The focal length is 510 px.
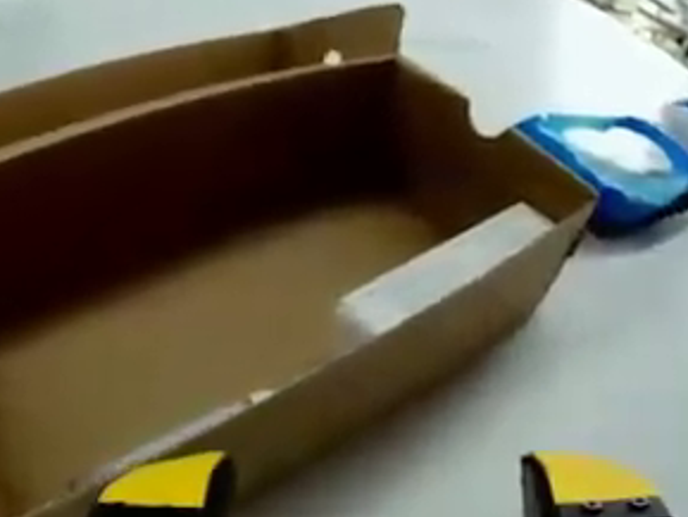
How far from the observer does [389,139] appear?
1.023ft

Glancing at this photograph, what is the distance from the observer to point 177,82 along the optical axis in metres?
0.36

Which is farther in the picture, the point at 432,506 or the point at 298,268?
the point at 298,268

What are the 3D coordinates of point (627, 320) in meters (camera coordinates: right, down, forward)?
(0.177, 0.041, 0.280)

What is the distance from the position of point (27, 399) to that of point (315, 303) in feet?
0.52

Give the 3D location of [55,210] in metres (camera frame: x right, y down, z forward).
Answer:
(-0.140, -0.021, 0.214)

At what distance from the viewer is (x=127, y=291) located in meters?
0.25

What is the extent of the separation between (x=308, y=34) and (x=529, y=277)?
0.870 feet

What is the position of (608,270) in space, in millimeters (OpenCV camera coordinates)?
(179, 9, 310)

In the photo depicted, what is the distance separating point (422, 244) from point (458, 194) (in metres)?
0.04

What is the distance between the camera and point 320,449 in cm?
20.4

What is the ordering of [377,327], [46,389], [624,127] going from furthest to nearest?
[624,127] > [46,389] > [377,327]

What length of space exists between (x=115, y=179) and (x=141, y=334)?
0.253 feet

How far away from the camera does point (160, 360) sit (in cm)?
22.9

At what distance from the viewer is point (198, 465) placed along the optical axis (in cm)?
10.3

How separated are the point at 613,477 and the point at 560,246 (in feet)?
0.50

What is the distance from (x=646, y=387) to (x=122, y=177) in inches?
11.99

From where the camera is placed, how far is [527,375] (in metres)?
0.25

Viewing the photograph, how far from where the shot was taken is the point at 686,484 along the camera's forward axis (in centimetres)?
20.3

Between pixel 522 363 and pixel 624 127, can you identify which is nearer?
pixel 522 363

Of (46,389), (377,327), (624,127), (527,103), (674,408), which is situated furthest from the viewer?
(527,103)

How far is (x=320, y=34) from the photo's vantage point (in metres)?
0.36

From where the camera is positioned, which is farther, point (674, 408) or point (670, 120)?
point (670, 120)
